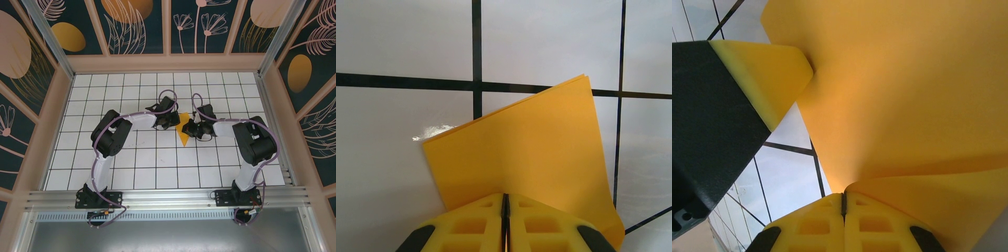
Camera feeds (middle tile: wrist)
Input: Camera-to-paper at pixel (530, 152) range, in m? Number only.
Output: 0.101
Input: Camera-to-spot at pixel (550, 83) range, in m? Number only.
Output: 0.104
Input: Camera-to-spot at pixel (481, 113) range, in m? Number only.
Output: 0.087
Input: Camera-to-spot at pixel (354, 16) range, in m? Number only.
Output: 0.063
